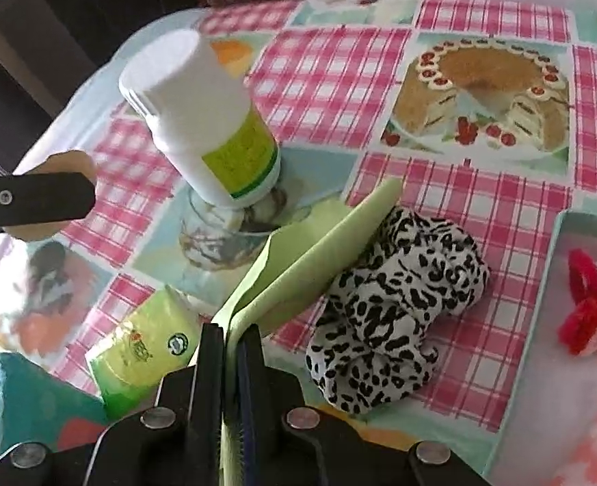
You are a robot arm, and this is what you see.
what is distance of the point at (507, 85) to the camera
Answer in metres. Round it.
Its depth is about 0.23 metres.
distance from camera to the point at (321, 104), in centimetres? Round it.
The point at (321, 104) sits about 28 centimetres away.
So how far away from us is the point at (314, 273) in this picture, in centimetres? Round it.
About 14 centimetres.
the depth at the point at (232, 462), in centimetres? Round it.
That's 10 centimetres.
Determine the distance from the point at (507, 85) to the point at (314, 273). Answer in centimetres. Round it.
~19 centimetres
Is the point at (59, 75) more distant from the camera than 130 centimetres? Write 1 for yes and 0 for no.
0
